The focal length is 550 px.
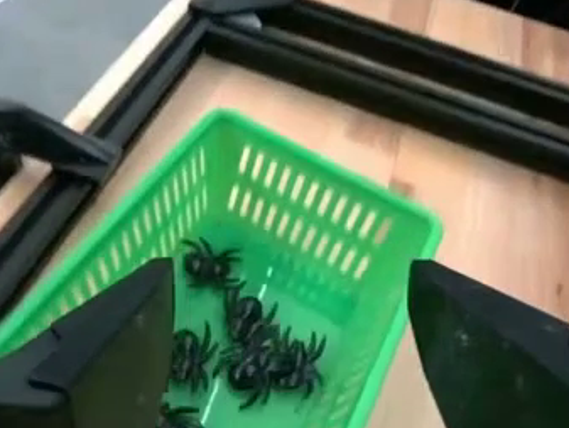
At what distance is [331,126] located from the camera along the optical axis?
33.7 centimetres

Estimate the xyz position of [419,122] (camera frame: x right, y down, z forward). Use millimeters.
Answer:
(84, -57, 346)

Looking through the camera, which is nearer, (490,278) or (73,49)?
(490,278)

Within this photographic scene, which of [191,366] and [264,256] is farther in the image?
[264,256]

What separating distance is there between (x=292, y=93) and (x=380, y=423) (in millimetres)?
201

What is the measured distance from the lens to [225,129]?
0.249 m

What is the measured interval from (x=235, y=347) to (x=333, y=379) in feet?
0.141

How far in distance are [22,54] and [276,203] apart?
61.34 inches

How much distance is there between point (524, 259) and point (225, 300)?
0.542 feet

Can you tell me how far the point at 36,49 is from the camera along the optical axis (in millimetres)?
1562

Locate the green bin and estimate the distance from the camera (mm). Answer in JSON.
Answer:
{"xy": [255, 301], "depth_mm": 247}

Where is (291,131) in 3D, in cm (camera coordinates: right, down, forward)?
(0.3, -5.0, 32.7)

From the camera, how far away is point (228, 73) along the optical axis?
344mm

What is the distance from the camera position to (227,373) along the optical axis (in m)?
0.229

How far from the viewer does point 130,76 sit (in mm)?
307

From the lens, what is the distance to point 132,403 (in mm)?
78

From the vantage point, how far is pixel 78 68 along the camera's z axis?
1.547 m

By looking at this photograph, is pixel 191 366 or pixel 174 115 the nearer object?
pixel 191 366
